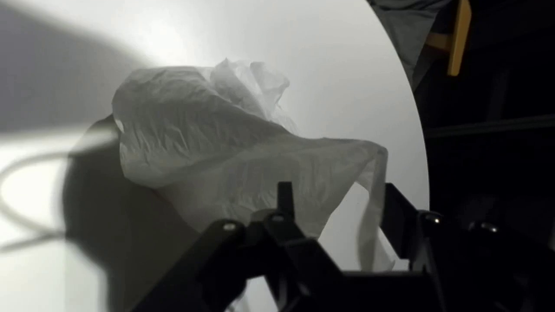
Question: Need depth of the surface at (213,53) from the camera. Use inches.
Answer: 18.1 inches, roughly.

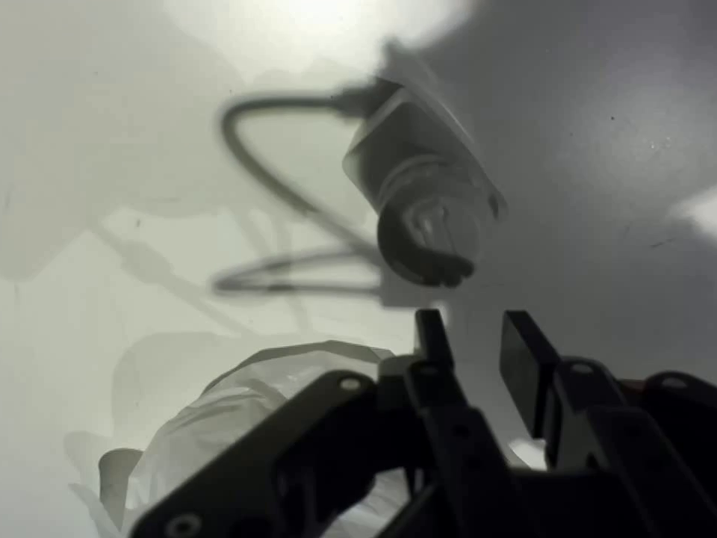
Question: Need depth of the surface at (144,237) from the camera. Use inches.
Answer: 11.0 inches, roughly.

